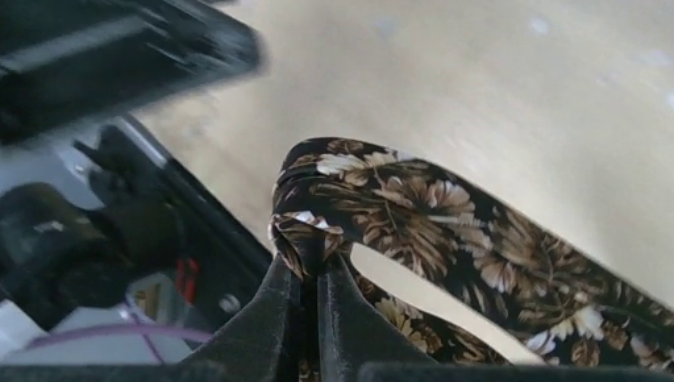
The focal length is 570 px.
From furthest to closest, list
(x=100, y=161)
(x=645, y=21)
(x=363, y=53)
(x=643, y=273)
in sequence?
(x=100, y=161) → (x=363, y=53) → (x=643, y=273) → (x=645, y=21)

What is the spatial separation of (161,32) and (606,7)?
8.15 inches

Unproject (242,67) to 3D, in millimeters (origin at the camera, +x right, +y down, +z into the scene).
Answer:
(-28, -36, 167)

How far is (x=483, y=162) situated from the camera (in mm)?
313

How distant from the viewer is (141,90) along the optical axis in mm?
161

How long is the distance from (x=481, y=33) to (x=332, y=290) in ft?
0.740

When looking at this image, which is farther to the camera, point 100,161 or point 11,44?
point 100,161

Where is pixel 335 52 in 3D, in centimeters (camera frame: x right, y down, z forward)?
(-0.2, -8.4, 34.9)

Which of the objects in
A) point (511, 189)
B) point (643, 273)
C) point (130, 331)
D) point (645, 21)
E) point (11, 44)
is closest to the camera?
point (11, 44)

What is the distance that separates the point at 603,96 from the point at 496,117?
0.169 ft

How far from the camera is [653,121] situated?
26.5 centimetres

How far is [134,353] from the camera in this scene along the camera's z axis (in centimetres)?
53.0

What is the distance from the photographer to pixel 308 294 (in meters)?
0.115

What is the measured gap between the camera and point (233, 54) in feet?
0.538

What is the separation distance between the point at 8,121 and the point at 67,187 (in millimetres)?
424

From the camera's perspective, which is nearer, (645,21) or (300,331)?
(300,331)

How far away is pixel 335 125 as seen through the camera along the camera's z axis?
361mm

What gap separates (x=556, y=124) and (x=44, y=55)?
0.233 m

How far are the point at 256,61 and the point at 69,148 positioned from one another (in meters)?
0.416

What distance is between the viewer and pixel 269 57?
14.85 inches

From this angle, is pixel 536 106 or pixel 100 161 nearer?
pixel 536 106

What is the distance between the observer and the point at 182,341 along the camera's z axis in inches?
19.29

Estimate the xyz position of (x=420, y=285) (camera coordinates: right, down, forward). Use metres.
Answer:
(0.051, 0.058, 0.355)
